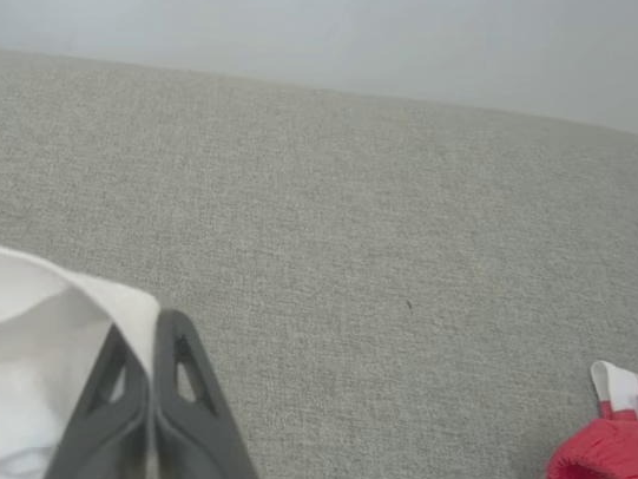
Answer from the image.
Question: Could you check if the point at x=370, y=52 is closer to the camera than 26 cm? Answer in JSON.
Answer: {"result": false}

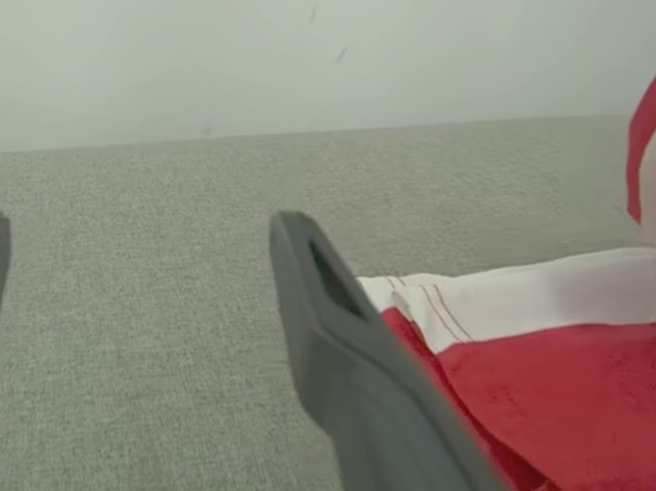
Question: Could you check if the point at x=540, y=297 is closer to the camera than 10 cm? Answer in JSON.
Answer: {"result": false}

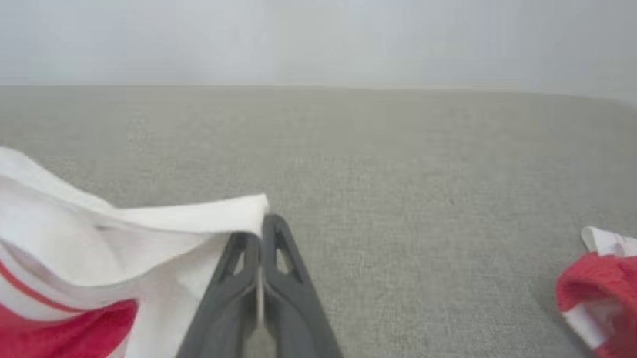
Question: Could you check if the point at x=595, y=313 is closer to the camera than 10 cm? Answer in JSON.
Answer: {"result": false}

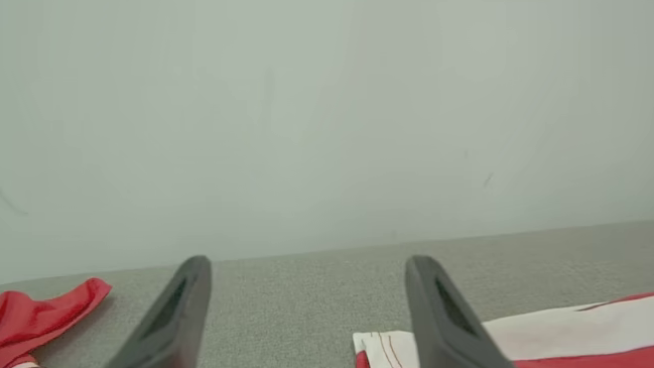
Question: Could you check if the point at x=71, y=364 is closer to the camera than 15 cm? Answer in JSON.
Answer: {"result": false}

